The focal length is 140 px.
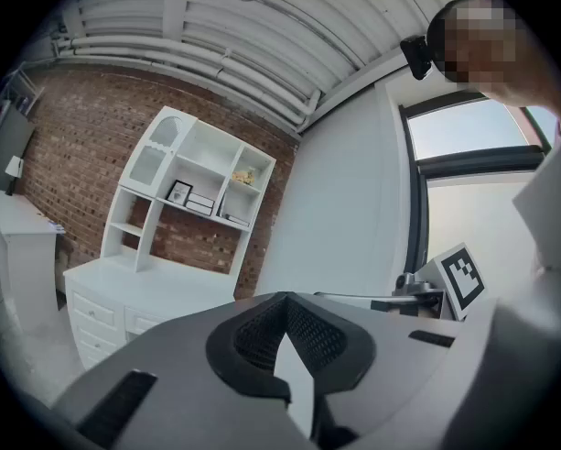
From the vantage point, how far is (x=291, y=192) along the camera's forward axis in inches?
54.87

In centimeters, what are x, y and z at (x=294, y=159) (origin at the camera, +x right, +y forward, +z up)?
(16.6, 159.7, 81.4)

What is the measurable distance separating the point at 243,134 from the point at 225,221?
39.40 inches

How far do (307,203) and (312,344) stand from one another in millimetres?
1097

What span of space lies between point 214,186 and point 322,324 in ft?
4.156

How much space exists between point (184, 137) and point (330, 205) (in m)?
1.140

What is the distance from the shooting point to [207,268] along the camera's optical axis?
1.156 m

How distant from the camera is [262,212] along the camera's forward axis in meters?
1.414

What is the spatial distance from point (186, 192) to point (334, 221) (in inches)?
45.14

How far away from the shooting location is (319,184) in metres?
1.063

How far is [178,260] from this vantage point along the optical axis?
103.6 centimetres

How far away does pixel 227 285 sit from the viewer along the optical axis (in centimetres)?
111.5

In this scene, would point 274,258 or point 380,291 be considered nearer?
point 380,291

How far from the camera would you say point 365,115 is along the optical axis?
0.837m

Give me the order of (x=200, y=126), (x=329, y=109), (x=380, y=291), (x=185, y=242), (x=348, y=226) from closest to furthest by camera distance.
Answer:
1. (x=380, y=291)
2. (x=348, y=226)
3. (x=200, y=126)
4. (x=185, y=242)
5. (x=329, y=109)

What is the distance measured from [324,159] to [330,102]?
71.0 cm

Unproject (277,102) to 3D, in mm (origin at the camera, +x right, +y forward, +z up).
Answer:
(-36, 1122, 1241)

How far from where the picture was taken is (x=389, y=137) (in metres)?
0.634

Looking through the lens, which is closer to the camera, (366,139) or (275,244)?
(366,139)

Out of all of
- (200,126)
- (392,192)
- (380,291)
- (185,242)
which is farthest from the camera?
(185,242)

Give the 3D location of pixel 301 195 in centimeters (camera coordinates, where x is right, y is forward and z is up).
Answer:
(19.0, 122.3, 26.6)

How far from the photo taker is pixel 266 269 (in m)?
1.317

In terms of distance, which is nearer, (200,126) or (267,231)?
(200,126)
